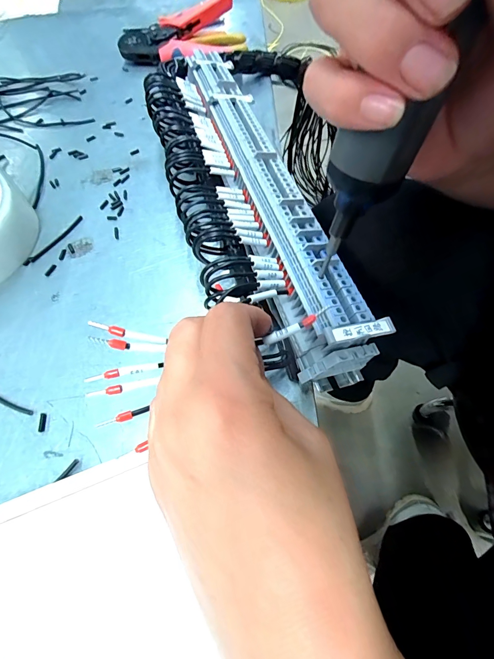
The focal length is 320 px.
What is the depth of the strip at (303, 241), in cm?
27.5
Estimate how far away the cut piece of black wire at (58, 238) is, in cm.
29.6
